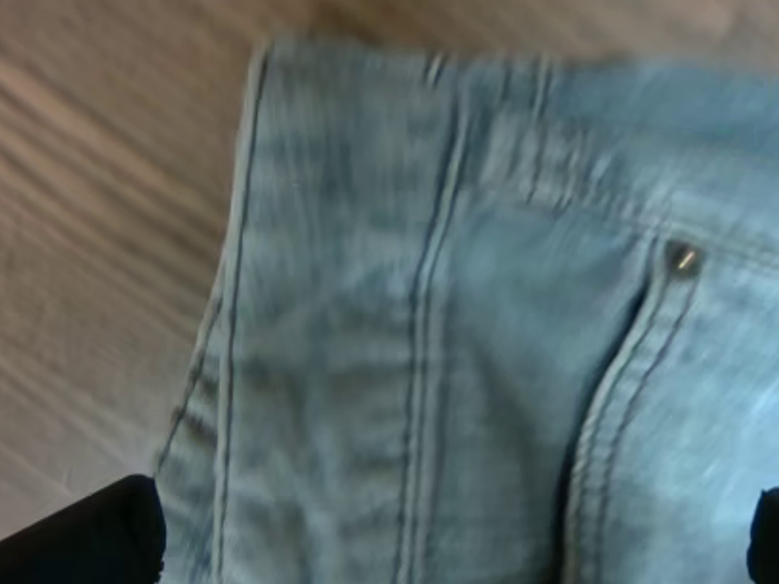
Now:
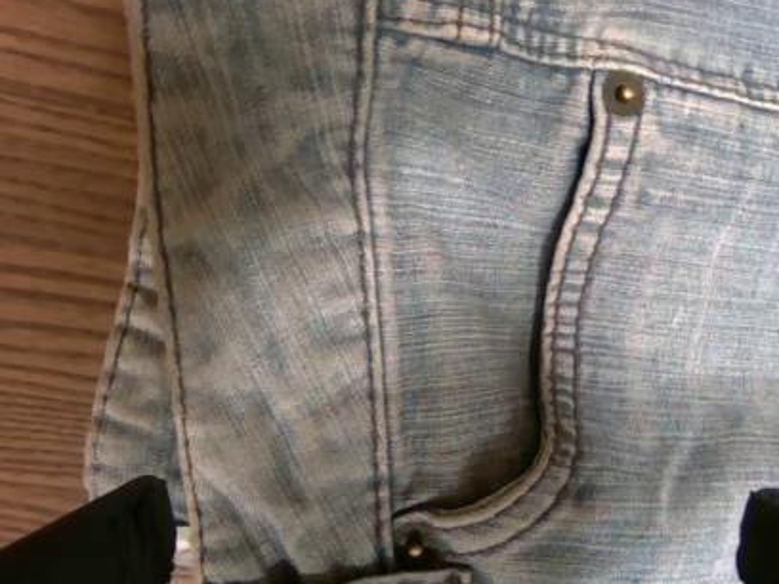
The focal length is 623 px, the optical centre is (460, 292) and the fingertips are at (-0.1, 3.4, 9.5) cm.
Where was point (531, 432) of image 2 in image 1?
[551, 572]
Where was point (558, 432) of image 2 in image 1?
[577, 576]
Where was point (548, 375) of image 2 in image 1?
[574, 514]
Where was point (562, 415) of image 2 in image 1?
[583, 558]
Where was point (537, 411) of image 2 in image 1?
[559, 551]
